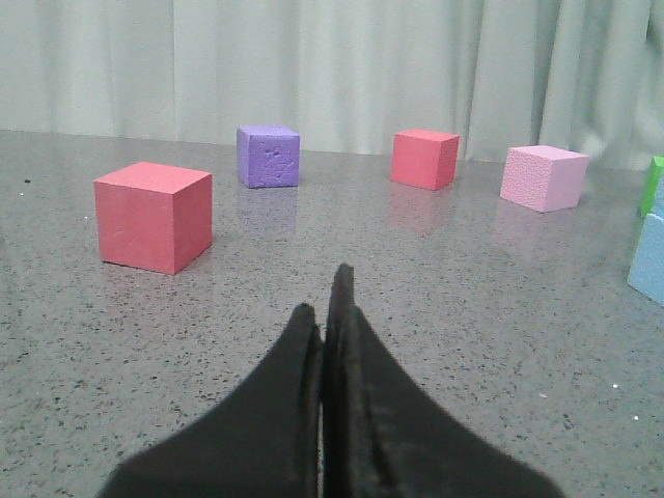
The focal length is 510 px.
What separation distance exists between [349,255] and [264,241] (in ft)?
0.246

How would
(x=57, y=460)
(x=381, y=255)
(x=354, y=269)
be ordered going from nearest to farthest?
(x=57, y=460) → (x=354, y=269) → (x=381, y=255)

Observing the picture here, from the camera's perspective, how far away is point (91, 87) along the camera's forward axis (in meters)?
0.745

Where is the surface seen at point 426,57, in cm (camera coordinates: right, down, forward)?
(13.5, -24.2, 73.6)

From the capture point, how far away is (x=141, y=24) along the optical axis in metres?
0.715

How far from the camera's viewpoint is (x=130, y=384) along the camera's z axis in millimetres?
251

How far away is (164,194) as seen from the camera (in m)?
0.341

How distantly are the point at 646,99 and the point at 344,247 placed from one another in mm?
618

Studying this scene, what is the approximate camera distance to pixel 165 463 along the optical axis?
55 mm

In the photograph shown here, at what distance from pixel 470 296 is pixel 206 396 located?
0.653ft

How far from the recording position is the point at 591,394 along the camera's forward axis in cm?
26.8

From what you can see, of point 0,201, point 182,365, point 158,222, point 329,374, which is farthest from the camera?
point 0,201

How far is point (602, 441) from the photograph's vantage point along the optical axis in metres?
0.236

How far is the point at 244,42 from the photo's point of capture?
725mm

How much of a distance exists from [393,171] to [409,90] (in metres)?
0.179

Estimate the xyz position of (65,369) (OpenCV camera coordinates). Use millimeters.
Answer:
(-134, 72, 257)

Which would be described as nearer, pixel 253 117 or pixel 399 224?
pixel 399 224

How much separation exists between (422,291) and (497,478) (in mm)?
312

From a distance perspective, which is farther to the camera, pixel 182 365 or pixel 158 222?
pixel 158 222

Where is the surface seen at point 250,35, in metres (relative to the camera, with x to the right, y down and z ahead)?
(-0.116, -0.269, 0.723)

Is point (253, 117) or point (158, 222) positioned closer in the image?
point (158, 222)

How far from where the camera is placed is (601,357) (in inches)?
11.87

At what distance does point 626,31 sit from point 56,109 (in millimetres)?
830
